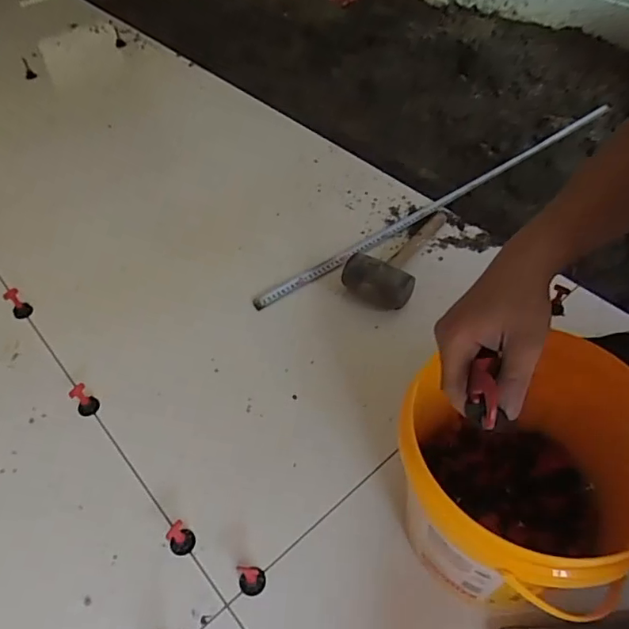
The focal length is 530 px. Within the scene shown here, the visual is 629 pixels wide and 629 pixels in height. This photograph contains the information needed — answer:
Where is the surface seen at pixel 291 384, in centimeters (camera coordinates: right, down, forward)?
(-3.5, 10.7, 81.1)

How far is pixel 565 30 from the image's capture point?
1.577 metres

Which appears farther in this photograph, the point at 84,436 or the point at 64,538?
the point at 84,436

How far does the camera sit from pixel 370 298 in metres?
0.889

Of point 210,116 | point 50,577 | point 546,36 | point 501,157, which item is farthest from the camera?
point 546,36

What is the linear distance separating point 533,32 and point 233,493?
5.309 ft

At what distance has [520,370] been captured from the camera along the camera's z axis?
391 millimetres

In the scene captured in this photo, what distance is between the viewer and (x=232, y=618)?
0.612 metres

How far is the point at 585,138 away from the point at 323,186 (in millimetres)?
630

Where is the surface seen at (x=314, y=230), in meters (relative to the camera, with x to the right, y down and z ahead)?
(-0.001, -0.165, 1.038)

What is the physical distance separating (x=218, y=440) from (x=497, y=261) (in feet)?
1.605

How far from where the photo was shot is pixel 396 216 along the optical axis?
107.5cm

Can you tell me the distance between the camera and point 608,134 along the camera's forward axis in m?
1.269

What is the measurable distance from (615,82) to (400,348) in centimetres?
104.5

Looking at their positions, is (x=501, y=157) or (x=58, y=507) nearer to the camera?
(x=58, y=507)

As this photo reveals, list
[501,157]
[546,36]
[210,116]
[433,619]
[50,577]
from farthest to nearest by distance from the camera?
[546,36] → [210,116] → [501,157] → [433,619] → [50,577]

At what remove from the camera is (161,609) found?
620 mm

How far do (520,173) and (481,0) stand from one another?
1.005 m

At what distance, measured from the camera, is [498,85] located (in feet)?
4.679

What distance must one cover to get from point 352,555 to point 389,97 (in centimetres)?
114.5

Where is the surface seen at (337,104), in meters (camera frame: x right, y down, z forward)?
(0.058, -0.537, 1.354)

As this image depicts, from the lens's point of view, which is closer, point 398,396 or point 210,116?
point 398,396

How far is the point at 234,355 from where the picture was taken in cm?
84.7
